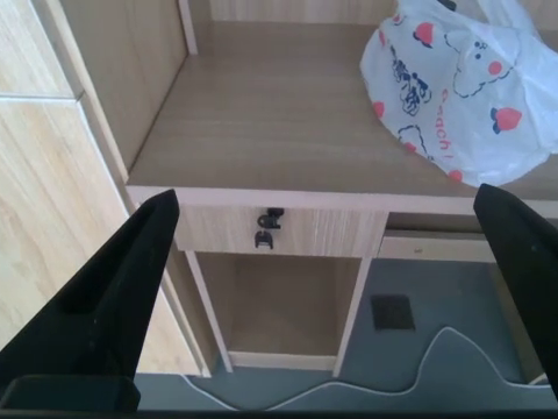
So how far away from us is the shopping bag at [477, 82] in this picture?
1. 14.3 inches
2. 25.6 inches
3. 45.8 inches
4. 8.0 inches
1
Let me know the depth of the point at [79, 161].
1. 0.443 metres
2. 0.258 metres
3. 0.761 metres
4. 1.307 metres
1
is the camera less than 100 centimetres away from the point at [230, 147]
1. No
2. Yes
2
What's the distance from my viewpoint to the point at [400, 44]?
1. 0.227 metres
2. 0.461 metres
2
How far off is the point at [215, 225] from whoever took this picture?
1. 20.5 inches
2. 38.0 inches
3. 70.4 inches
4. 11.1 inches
1
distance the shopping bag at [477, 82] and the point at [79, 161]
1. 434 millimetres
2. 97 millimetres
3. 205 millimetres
1
